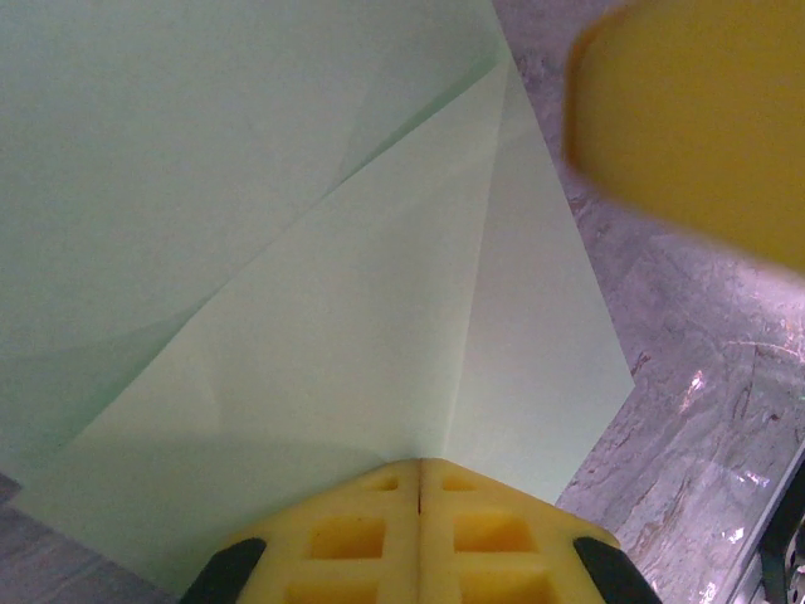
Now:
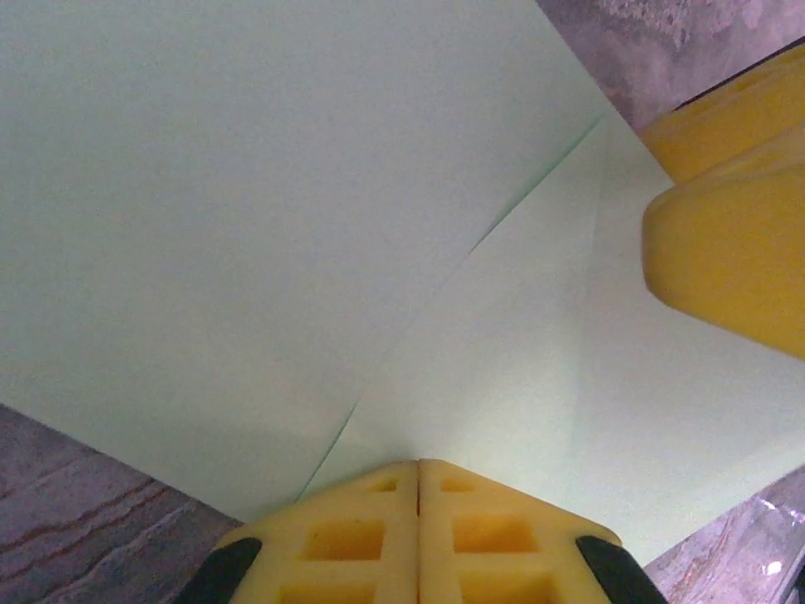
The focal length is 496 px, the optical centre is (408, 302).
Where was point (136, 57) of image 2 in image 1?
out of view
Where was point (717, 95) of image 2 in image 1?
out of view
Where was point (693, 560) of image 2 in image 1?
[646, 525]
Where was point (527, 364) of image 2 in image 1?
[423, 287]
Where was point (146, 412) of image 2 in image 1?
out of view
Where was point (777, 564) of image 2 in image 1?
[739, 529]
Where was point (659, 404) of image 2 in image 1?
[598, 348]
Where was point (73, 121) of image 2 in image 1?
out of view
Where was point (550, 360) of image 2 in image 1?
[453, 285]
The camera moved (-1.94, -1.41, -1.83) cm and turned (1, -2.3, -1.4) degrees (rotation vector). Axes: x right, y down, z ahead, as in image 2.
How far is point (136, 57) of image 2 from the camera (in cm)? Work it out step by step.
In image 1: out of view, so can't triangulate
Depth ≈ 5.9 cm
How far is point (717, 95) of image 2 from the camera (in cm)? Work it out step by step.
In image 1: out of view, so can't triangulate
Depth ≈ 10.3 cm
